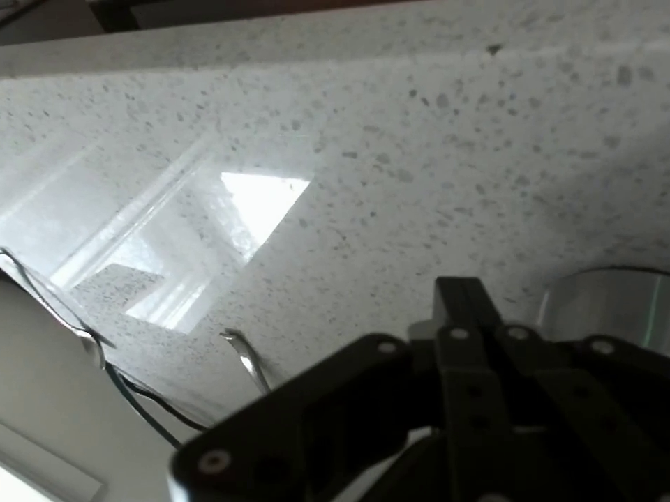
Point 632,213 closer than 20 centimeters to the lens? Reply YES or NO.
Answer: YES.
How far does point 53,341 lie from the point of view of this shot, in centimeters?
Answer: Roughly 124.2 centimeters.
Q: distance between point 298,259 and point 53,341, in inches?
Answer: Roughly 47.1 inches.
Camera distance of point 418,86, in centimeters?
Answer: Roughly 14.8 centimeters.
